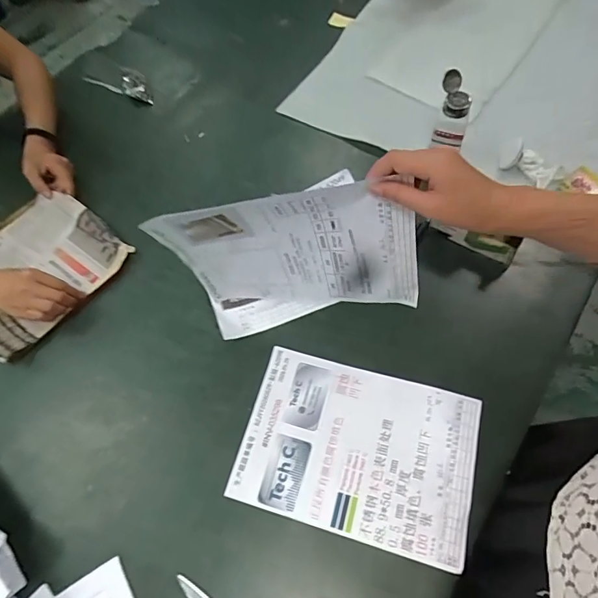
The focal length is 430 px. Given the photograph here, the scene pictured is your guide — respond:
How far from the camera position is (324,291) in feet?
1.909

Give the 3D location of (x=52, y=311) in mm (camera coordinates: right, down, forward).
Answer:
(-354, 17, 622)

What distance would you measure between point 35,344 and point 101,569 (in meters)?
0.332

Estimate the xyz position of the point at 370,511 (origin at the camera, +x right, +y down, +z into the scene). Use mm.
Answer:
(88, 261, 530)

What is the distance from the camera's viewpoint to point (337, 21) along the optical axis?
2.982ft

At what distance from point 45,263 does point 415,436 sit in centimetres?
64.3

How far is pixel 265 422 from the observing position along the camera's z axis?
0.588 meters

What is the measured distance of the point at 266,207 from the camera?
0.457 metres

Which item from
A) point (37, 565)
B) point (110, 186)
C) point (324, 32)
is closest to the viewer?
point (37, 565)

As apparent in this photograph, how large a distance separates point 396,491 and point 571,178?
1.857ft

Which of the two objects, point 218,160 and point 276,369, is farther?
point 218,160

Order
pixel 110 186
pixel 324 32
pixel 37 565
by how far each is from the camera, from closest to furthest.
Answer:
pixel 37 565 < pixel 110 186 < pixel 324 32

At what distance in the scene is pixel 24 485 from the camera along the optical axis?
0.550m

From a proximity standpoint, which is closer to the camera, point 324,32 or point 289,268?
point 289,268

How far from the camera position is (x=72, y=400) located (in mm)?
601

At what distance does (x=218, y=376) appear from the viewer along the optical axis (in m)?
0.616

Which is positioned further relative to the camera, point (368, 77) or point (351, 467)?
point (368, 77)

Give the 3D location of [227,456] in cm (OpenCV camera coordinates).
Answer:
(-9.4, 20.9, 57.3)

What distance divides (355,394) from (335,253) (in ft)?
0.669

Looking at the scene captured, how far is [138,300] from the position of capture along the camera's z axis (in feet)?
2.214

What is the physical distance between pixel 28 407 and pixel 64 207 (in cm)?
34.3

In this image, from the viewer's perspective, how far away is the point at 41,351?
2.140 ft

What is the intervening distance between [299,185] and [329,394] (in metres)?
0.372
